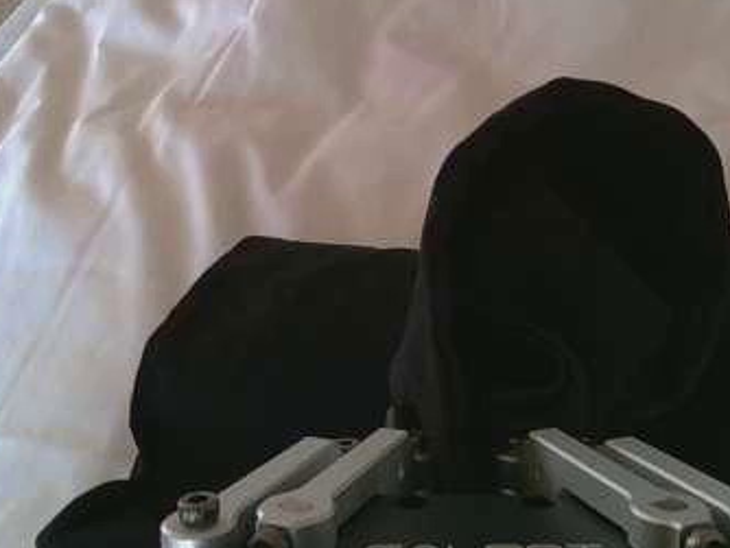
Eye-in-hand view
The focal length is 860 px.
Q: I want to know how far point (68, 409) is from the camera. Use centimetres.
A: 40.2
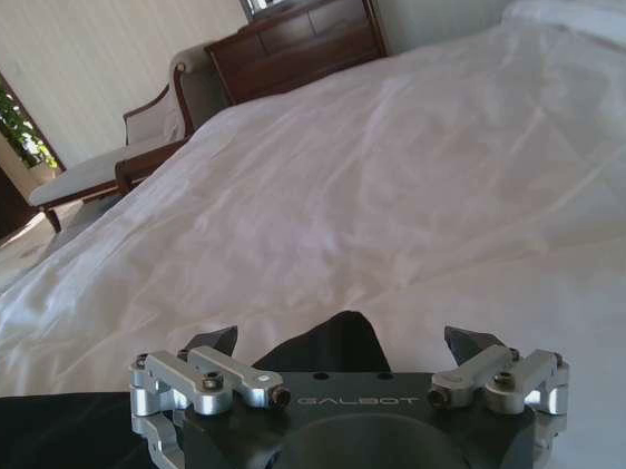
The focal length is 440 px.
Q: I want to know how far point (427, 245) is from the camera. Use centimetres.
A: 42.3
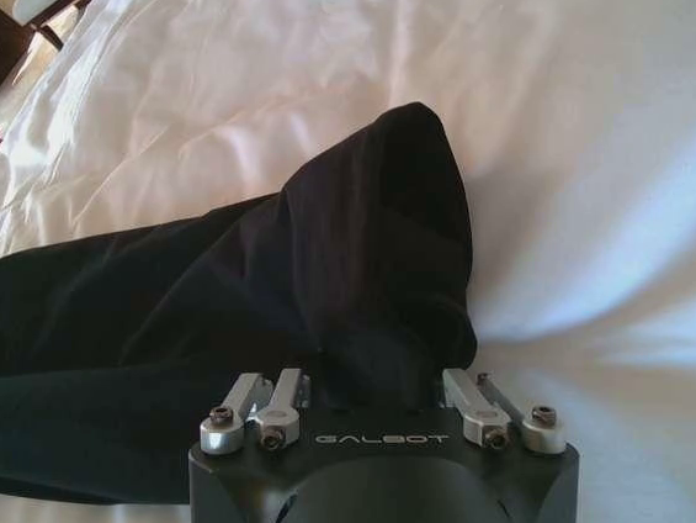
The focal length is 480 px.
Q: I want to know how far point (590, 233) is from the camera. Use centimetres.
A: 18.9
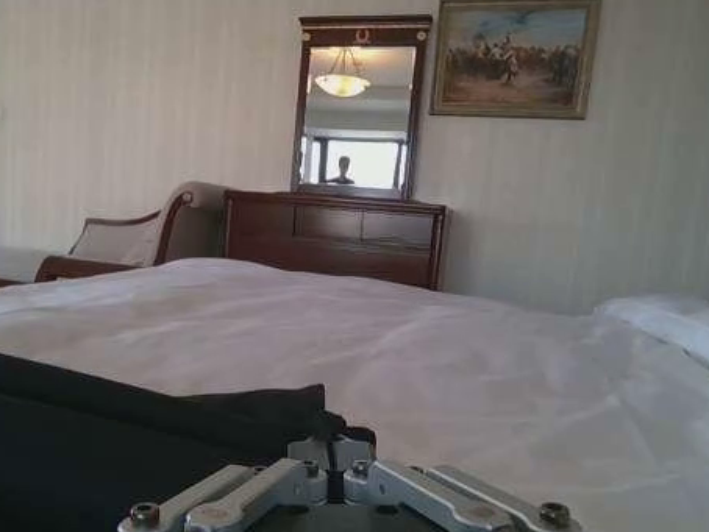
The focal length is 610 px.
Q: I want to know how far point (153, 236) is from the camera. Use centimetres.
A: 319.2
